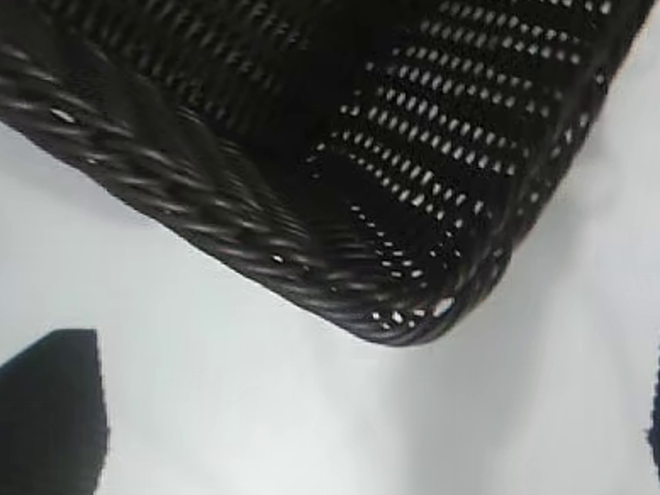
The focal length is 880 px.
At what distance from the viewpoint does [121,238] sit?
0.338 m

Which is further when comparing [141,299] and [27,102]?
[141,299]

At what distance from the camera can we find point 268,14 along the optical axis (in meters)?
0.339

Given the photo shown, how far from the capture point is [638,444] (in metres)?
0.533

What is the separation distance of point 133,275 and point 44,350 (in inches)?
9.34

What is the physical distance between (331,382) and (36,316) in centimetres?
13.7

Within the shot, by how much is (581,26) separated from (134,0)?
16.2 centimetres

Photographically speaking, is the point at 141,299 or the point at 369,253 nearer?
the point at 369,253

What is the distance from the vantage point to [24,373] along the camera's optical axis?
102 millimetres

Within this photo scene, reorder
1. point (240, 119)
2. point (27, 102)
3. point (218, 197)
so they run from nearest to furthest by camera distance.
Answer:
point (27, 102) < point (218, 197) < point (240, 119)

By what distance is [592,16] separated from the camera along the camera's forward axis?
1.000 ft

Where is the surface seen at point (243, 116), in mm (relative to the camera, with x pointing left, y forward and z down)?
(34, 343, -52)

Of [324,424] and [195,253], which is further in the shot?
[324,424]

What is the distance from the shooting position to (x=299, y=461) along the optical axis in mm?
406

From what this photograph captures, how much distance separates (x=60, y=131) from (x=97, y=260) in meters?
0.132

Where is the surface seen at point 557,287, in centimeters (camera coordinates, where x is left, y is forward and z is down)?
(-12.6, 48.1, 2.2)

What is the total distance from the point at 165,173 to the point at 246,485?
209 millimetres

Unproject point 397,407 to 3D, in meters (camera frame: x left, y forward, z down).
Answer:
(-0.033, 0.432, 0.078)

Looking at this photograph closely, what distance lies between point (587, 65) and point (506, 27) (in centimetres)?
4.6

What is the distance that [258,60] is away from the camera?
13.43 inches

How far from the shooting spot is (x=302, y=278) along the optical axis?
25.0 cm

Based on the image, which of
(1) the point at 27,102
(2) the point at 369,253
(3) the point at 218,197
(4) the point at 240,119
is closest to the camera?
(1) the point at 27,102

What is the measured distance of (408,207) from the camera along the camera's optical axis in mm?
316
